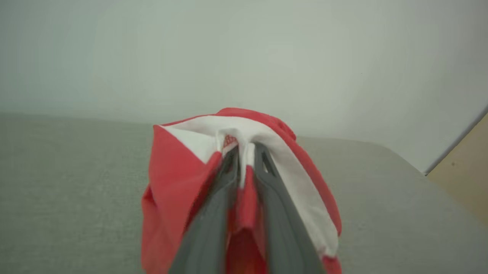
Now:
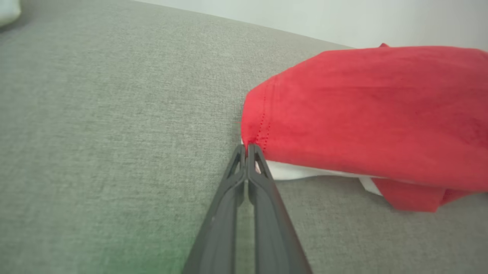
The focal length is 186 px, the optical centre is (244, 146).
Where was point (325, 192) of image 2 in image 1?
out of view
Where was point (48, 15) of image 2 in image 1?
out of view
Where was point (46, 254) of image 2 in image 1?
out of view
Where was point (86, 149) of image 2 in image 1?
out of view
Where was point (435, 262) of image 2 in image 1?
out of view
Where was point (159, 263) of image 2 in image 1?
out of view
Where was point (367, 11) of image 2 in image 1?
[292, 106]
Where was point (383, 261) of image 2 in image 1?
out of view
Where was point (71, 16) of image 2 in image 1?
out of view
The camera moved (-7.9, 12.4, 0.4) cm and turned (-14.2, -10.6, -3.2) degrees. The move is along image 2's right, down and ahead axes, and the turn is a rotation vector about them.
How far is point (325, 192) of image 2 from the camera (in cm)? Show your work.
Same point in image 1: out of view, so can't triangulate
Depth ≈ 13.0 cm
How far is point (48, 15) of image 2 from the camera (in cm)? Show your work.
Same point in image 1: out of view, so can't triangulate
Depth ≈ 18.8 cm
